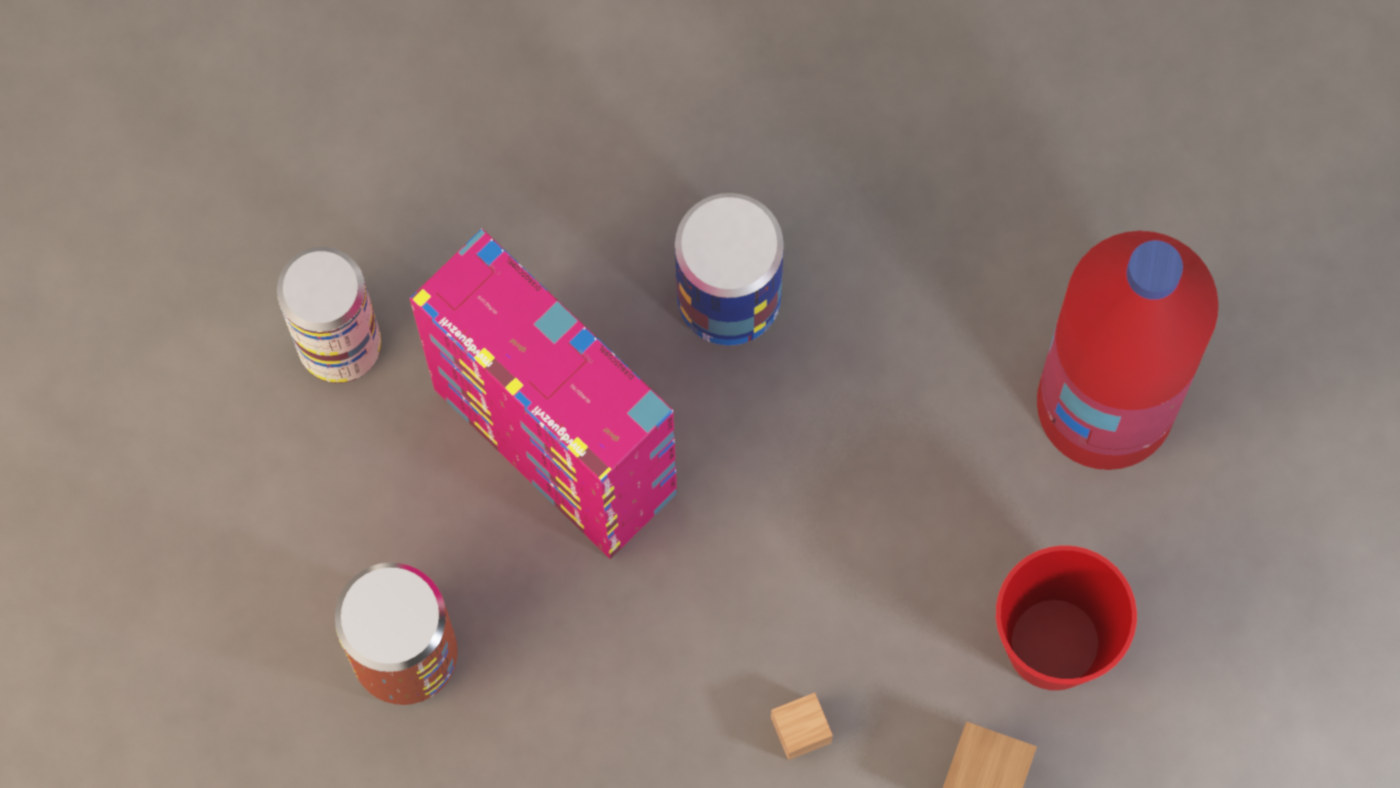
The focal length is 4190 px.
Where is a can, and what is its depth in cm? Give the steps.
Position in the image: (329, 314)
Edge pixels: (289, 330), (369, 299)
Span in the image = √((369 − 289)² + (330 − 299)²) = 86 px
Physical span ≈ 5.2 cm
Depth = focal length × physical span ÷ span in the image = 4190 × 5.2 ÷ 86 = 253.3 cm
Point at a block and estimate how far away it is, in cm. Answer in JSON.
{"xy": [801, 726], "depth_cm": 256.4}
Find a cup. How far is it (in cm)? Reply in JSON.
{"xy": [1065, 616], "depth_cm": 260.5}
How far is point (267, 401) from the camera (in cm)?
264.6
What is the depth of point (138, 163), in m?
2.685
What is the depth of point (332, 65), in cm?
270.1
